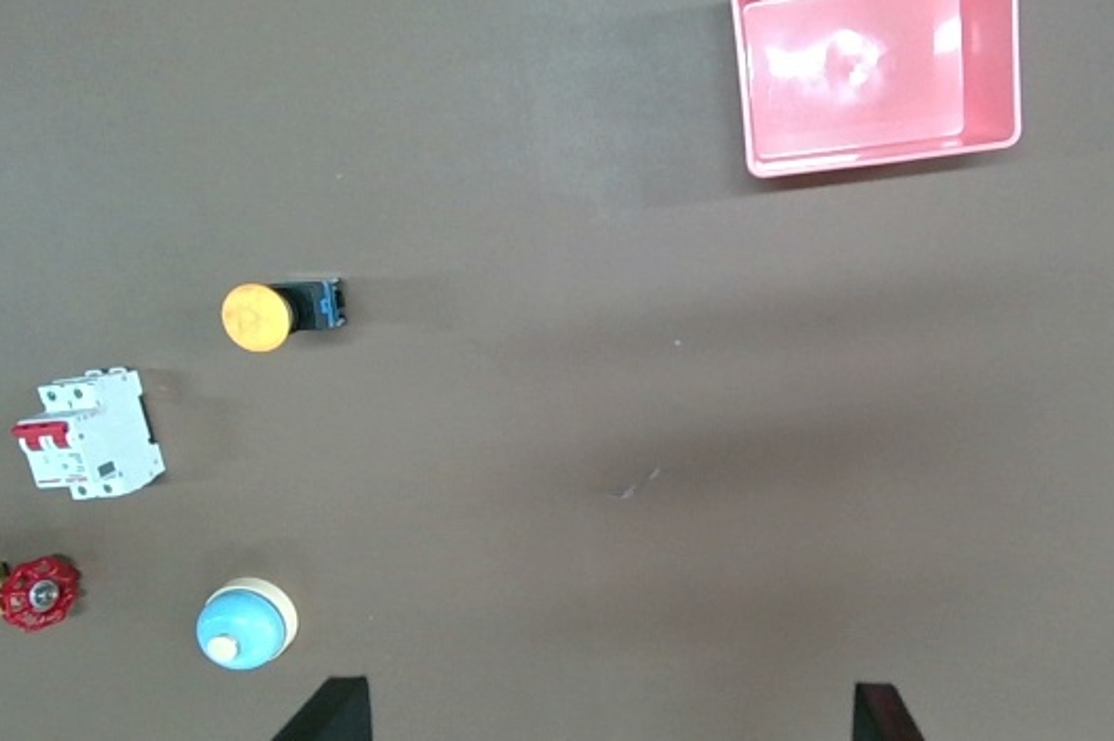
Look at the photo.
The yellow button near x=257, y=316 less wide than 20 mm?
No.
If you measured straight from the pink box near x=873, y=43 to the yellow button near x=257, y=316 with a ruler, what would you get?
38.9 cm.
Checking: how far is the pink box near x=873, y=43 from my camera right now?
48.1 cm.
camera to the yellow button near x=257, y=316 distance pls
45.9 cm.
